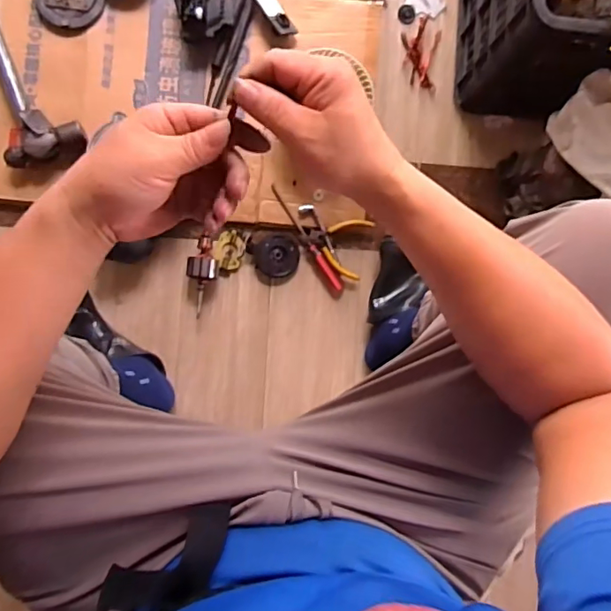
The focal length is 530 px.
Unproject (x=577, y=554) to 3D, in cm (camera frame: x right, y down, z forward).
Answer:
(13.8, 12.7, 27.0)

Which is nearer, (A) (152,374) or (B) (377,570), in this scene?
(B) (377,570)

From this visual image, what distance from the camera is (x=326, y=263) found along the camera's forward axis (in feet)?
2.78

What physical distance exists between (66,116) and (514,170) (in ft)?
2.29

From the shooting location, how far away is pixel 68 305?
1.231 ft

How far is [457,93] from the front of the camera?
2.873 ft

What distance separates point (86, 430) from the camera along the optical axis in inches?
17.05

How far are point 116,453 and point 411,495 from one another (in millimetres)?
262

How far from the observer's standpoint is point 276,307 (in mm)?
857

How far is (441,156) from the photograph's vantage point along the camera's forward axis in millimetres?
886

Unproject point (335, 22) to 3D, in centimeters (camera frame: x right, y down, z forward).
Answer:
(4.8, -44.6, 83.6)

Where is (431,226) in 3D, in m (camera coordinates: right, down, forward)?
(0.086, -0.054, 0.363)

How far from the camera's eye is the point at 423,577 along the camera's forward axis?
0.43m

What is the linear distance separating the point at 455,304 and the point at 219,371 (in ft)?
1.76

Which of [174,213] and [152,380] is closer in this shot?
[174,213]

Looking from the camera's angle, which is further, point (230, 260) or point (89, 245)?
point (230, 260)

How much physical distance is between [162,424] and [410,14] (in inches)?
30.45

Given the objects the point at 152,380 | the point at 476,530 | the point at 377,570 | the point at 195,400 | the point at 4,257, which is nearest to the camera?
the point at 4,257

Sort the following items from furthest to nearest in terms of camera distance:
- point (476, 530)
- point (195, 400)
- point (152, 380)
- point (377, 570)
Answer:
point (195, 400) → point (152, 380) → point (476, 530) → point (377, 570)

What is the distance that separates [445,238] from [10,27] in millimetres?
797

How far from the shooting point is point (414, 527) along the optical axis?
19.23 inches

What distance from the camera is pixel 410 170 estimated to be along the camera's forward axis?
368mm

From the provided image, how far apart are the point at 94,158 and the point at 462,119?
712 millimetres
